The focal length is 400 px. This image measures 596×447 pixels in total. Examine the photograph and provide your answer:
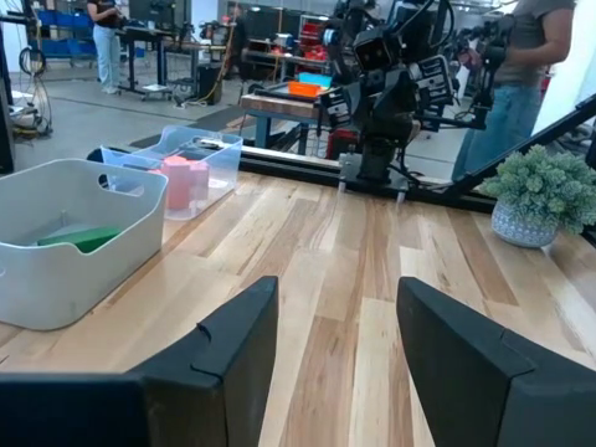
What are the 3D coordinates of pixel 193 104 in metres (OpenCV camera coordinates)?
(-1.327, -1.504, 5.138)

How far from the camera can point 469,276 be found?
1.627ft

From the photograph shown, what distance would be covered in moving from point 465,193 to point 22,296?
67.2 centimetres

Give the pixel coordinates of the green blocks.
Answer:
(77, 236)

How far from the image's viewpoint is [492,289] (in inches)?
18.49

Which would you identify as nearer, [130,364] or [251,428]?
[251,428]

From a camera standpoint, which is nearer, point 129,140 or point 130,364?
point 130,364

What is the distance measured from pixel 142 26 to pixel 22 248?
485.4 centimetres

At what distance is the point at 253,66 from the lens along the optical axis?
12.371 ft

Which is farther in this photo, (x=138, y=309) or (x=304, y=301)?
(x=304, y=301)

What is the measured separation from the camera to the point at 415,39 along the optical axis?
561mm

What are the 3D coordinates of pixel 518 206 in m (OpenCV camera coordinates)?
(0.310, -0.024, 0.555)

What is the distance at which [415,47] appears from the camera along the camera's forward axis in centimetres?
56.4

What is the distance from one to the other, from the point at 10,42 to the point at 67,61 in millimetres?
930

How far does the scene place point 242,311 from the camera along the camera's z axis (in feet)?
0.269

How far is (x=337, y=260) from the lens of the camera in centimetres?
49.6

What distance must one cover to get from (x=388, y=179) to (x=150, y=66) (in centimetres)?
510.8

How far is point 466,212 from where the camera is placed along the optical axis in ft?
2.301
